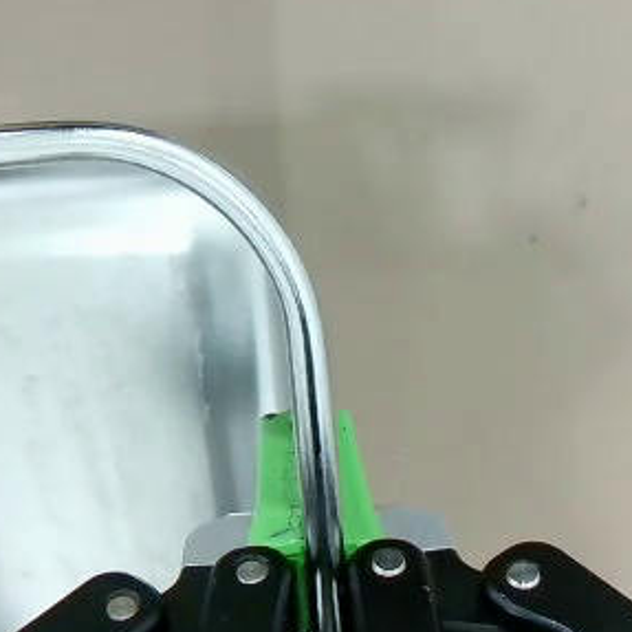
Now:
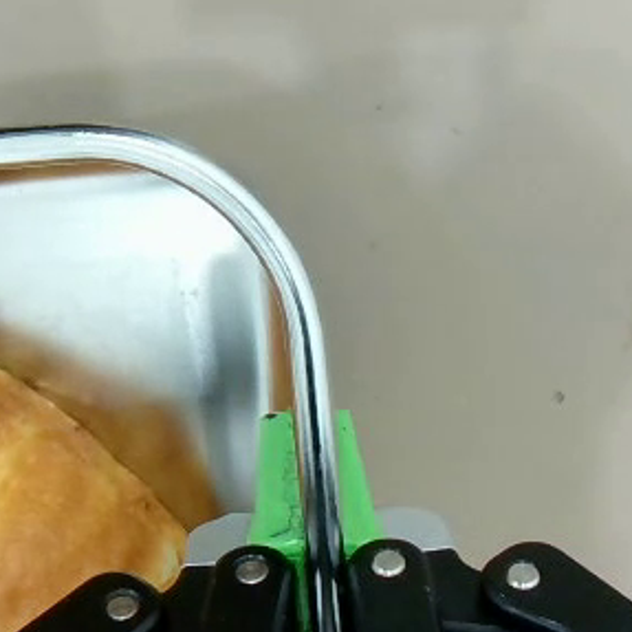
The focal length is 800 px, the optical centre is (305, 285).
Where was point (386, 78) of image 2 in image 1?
[439, 44]
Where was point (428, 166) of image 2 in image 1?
[459, 93]
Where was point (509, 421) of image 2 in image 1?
[503, 250]
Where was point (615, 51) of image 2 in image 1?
[567, 37]
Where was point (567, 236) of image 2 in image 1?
[537, 139]
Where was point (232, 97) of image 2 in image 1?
[355, 48]
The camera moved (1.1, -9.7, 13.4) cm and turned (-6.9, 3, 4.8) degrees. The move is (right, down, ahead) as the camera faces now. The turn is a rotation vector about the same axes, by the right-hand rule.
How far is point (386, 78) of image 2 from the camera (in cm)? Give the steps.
Same point in image 1: (439, 44)
Lens distortion: too large to triangulate
Depth: about 17.9 cm
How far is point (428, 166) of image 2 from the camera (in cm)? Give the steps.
Same point in image 1: (459, 93)
Lens distortion: too large to triangulate
Depth: about 18.4 cm
